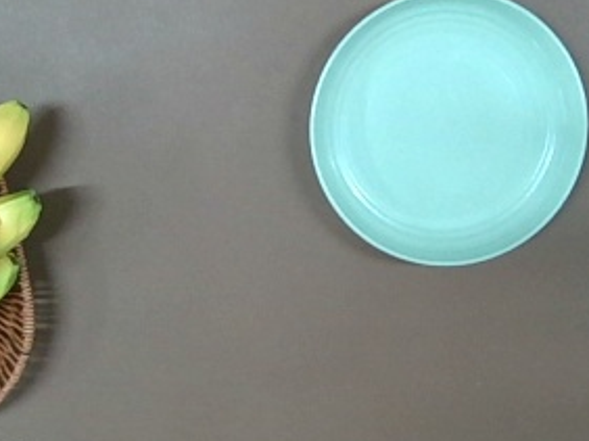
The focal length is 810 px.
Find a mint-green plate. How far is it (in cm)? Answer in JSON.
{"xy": [448, 111], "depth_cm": 60.0}
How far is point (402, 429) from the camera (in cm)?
64.6
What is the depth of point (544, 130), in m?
0.597
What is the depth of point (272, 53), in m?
0.599
